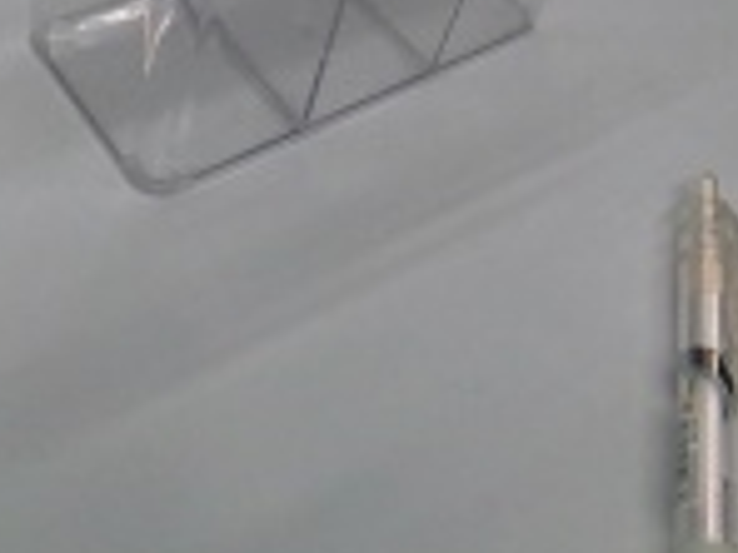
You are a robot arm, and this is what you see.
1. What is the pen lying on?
A plain grey surface
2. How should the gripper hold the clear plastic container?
Gently, by its outer edges
3. The spot at 102,266 or the spot at 625,206: which one is nearer the camera?
The spot at 102,266.
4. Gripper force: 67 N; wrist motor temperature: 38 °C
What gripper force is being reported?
The gripper force is 67 N.
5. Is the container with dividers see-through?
Yes, it is made of clear material.
